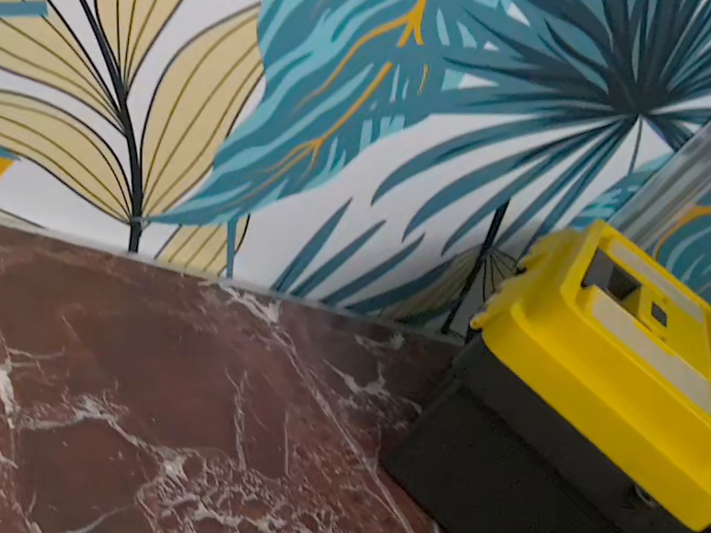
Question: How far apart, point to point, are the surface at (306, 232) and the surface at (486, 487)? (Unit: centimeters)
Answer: 28.5 centimeters

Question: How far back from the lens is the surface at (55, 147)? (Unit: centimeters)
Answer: 52.4 centimeters

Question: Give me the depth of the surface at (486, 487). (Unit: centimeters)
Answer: 55.3 centimeters

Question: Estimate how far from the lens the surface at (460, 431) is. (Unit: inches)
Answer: 21.7 inches

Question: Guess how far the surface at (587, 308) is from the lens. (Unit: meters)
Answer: 0.558 meters

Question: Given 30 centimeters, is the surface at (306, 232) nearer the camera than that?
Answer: nope

